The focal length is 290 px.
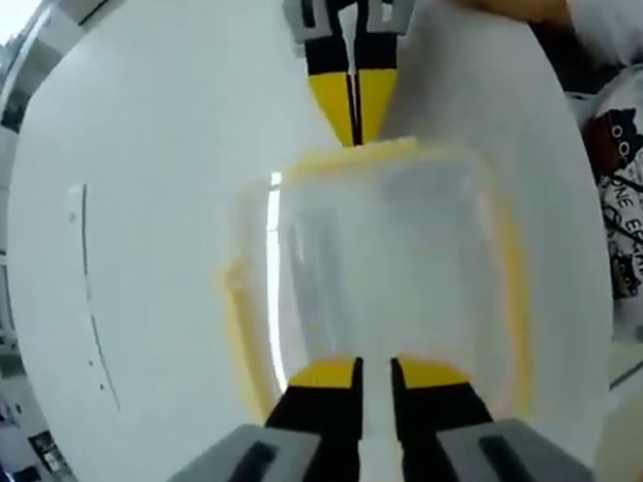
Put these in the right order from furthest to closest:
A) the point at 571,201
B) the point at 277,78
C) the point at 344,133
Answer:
the point at 277,78 > the point at 571,201 > the point at 344,133

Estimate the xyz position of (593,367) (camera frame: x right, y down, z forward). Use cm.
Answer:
(23.2, 12.3, 15.0)

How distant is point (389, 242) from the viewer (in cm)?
19.9

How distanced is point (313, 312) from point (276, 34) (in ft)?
0.865

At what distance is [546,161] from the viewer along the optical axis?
0.571ft

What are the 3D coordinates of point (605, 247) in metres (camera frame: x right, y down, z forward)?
(0.239, 0.011, 0.156)

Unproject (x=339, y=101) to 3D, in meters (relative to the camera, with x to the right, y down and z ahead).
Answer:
(0.007, -0.072, 0.137)

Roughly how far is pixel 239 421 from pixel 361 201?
0.729 ft

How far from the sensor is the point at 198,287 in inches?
9.18

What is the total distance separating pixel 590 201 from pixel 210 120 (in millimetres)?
352

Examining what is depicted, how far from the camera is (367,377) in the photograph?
0.645ft

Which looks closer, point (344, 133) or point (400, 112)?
point (344, 133)

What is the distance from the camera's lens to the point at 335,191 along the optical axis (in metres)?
0.210

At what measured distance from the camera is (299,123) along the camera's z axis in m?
0.221

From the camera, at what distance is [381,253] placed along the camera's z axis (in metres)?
0.200

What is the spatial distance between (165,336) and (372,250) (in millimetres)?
213

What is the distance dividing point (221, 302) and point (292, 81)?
0.197 m

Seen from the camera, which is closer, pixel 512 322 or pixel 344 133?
pixel 344 133

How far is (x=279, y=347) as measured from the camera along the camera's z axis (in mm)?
214

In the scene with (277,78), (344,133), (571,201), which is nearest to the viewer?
(344,133)

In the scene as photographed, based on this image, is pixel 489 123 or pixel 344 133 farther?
pixel 489 123

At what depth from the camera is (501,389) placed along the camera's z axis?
0.564 feet

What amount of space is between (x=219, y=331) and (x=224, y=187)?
120mm
